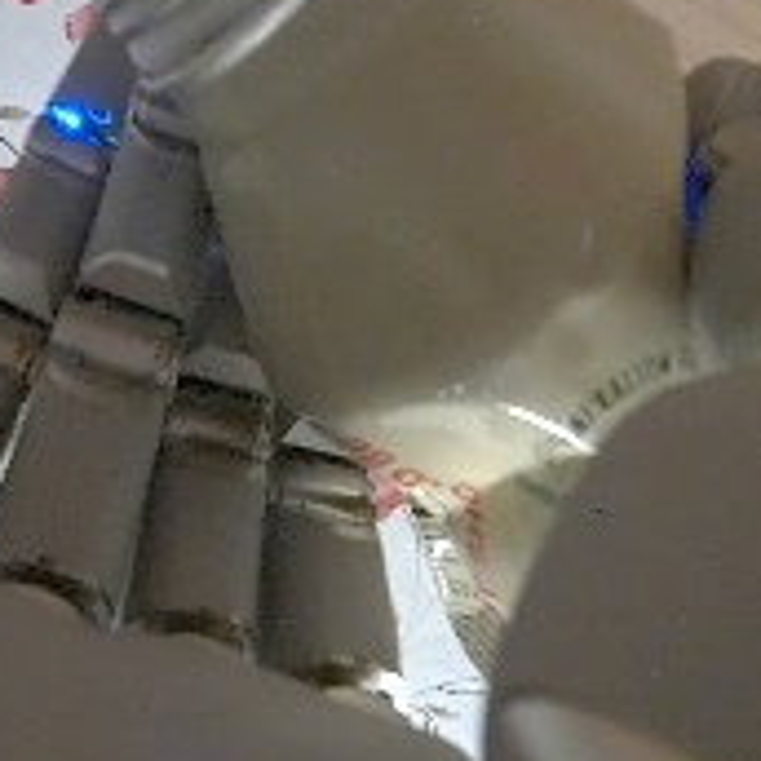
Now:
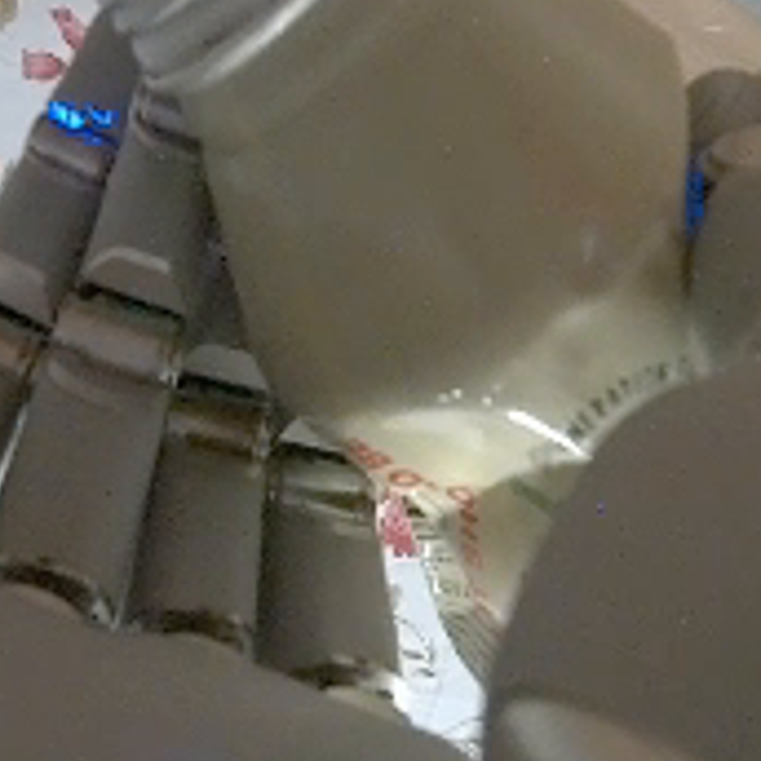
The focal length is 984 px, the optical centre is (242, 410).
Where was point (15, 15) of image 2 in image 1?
out of view
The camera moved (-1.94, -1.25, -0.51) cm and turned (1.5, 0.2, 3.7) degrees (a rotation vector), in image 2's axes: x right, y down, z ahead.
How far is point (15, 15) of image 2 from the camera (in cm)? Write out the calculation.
Match in image 1: out of view, so can't triangulate
Depth by eye ~ 47.1 cm
